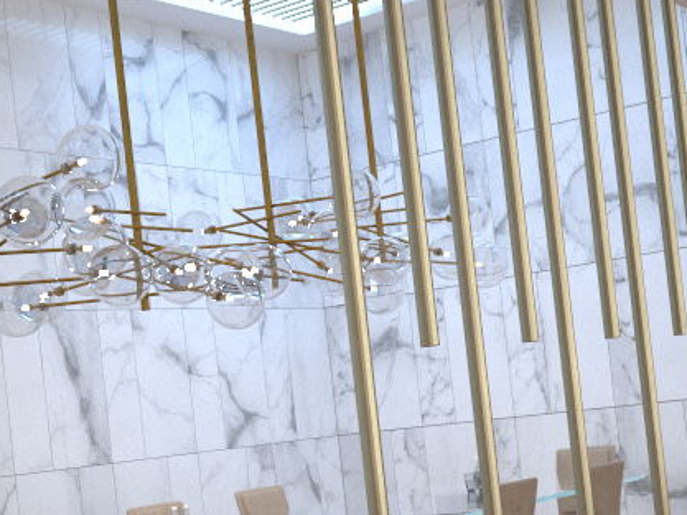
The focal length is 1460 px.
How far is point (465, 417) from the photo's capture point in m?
13.3

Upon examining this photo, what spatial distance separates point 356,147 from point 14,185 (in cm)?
829

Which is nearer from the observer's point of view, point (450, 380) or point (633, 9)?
point (633, 9)

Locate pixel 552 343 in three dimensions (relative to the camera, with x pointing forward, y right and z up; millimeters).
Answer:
(12738, 1834, -751)

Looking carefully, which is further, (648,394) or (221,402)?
(221,402)

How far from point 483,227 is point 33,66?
14.3 ft

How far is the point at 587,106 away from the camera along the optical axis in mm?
2148

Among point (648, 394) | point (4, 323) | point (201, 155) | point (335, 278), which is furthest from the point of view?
point (201, 155)

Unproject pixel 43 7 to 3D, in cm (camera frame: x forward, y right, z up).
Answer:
(1197, -239, 198)

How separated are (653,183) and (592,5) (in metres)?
1.63

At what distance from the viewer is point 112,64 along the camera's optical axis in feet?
41.0

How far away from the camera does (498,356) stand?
13060 mm

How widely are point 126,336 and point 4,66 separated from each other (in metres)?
2.34

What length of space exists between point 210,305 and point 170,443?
5628 millimetres

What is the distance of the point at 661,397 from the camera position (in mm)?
12094

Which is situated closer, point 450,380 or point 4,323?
point 4,323

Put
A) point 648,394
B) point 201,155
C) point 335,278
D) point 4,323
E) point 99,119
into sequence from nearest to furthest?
point 648,394
point 4,323
point 335,278
point 99,119
point 201,155

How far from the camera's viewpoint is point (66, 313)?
11616 mm

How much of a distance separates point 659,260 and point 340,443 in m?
3.76

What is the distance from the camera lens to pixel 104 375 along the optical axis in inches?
466

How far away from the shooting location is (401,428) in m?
13.7

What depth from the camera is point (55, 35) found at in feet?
39.4

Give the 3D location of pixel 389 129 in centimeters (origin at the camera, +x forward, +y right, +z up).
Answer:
(1386, 44, 119)
